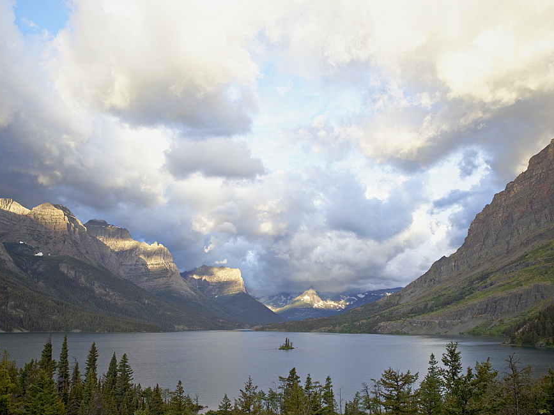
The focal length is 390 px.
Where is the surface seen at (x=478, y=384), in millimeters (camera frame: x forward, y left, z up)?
(47165, -23692, -20868)

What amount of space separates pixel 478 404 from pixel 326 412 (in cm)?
3959

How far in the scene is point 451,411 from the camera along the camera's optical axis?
44887 mm

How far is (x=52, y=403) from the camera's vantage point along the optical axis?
226 ft

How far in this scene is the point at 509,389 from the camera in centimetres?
5341

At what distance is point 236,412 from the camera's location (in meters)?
73.0

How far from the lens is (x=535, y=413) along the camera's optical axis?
65.8m

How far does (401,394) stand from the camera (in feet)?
170

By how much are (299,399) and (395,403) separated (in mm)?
22873

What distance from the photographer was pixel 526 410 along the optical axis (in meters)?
65.1

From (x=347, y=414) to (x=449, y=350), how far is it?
141 ft

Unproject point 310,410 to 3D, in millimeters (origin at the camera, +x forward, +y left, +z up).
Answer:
(73912, -6130, -38234)

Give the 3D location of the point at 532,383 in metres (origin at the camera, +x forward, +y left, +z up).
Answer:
(79.45, -50.26, -34.70)

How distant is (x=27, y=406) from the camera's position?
66091mm

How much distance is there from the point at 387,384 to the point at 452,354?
11.1 metres

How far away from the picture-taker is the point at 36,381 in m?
77.8
